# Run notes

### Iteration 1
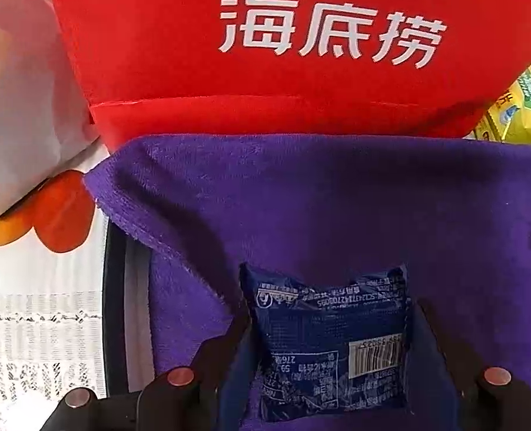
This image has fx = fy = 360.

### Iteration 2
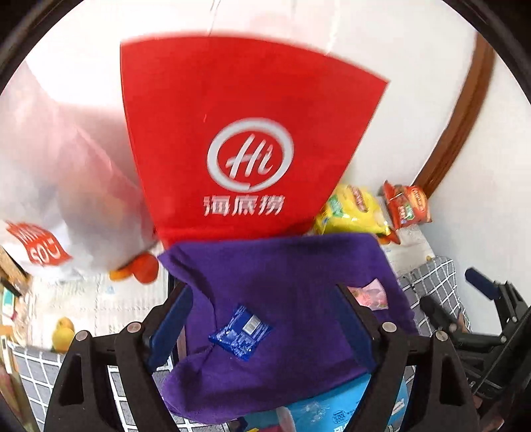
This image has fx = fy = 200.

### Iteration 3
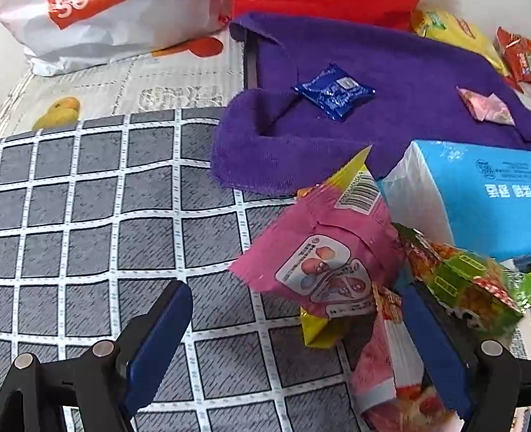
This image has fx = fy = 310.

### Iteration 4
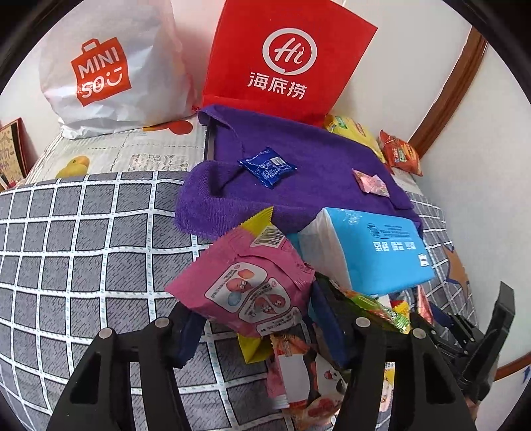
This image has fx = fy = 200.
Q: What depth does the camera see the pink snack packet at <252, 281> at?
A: 8.7 centimeters.
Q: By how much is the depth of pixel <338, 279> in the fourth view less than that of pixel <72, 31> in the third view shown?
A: 8.5 centimeters.
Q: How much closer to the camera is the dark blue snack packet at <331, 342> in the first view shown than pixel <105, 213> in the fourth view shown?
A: 5.4 centimeters.
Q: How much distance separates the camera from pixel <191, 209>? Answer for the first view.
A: 17.5 centimeters.
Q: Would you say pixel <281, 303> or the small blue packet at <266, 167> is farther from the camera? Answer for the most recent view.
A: The small blue packet at <266, 167>.
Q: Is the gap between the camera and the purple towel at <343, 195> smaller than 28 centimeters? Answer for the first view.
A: Yep.
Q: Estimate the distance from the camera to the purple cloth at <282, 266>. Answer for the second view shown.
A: 29.4 centimeters.
